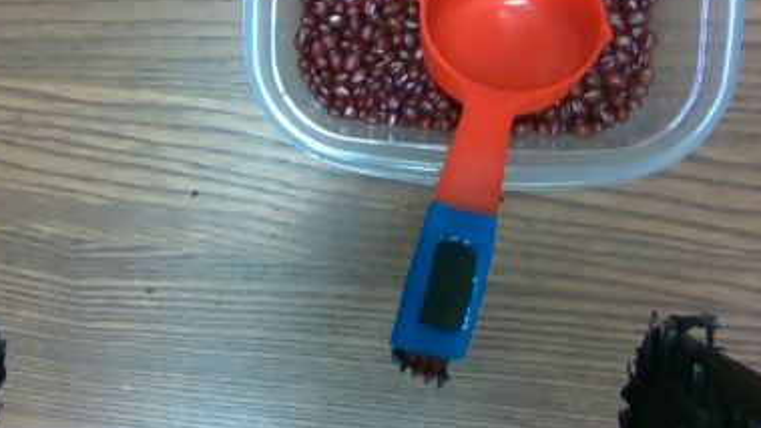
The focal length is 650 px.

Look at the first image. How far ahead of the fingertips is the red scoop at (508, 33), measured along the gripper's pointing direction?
Approximately 0.170 m.
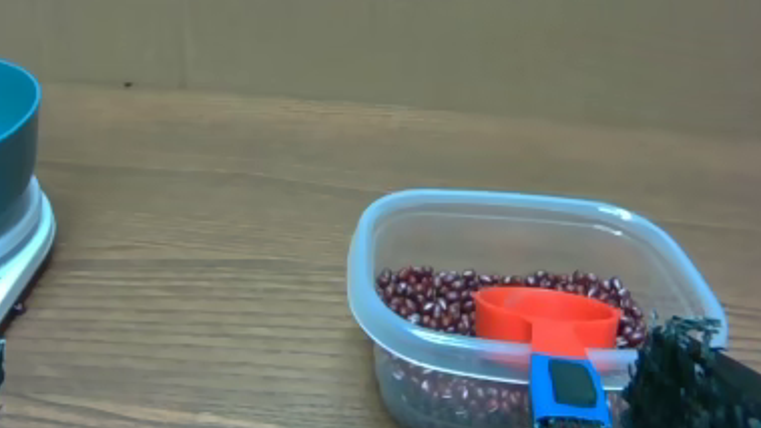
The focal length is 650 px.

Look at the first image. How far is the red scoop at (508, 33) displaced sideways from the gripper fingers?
Roughly 0.070 m right.
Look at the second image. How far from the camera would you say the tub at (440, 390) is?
Roughly 0.276 m.
